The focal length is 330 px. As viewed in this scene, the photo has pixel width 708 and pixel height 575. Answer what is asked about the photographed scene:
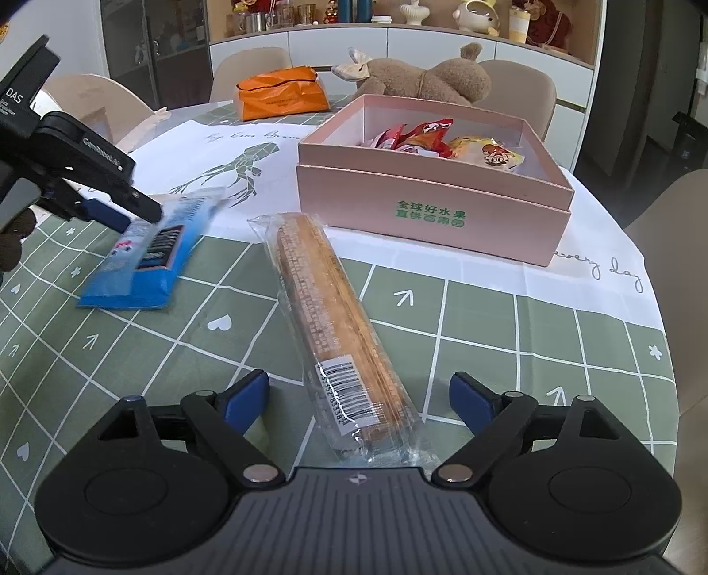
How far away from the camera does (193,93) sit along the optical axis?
1296 mm

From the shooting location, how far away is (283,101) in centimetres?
48.4

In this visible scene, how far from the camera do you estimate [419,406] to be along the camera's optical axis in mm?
154

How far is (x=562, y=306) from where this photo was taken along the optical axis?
0.20 m

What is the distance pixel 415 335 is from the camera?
184mm

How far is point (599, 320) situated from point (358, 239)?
19.0cm

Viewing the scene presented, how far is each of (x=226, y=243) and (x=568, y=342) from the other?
10.08 inches

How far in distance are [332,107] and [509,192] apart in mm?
467

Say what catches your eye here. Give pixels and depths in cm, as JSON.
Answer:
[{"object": "brown plush toy", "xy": [425, 75], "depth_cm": 43.1}, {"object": "open pink box", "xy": [434, 212], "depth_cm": 22.2}, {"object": "orange bag", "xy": [281, 93], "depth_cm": 47.7}, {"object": "table", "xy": [487, 336], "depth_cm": 18.2}]

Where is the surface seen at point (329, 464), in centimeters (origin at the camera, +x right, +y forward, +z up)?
(-1.3, 13.4, -7.4)

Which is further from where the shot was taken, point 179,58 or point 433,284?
point 179,58

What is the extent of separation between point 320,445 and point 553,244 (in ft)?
0.67

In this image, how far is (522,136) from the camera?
1.032ft

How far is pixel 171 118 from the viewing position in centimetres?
61.8

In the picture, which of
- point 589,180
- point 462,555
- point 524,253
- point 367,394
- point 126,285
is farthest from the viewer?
point 589,180

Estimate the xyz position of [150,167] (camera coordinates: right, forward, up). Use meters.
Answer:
(-0.296, 0.377, 0.188)

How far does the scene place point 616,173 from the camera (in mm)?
2149
